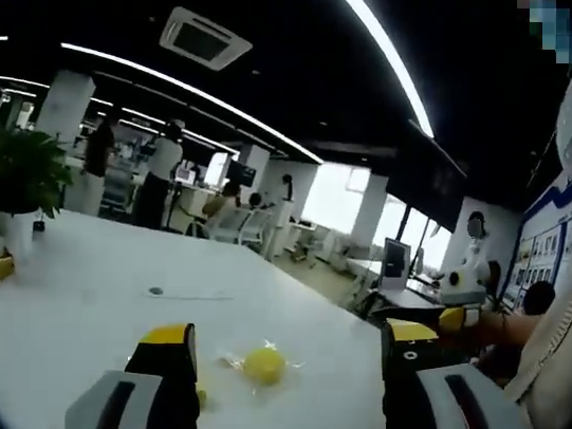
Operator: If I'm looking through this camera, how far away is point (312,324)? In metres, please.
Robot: 0.651 metres
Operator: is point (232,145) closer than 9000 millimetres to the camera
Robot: yes
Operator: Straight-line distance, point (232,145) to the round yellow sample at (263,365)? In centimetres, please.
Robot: 706.3 centimetres
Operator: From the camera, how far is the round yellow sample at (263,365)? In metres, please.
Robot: 0.349 metres
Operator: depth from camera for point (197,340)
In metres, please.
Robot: 0.394 metres
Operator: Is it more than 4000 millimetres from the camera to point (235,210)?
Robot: no
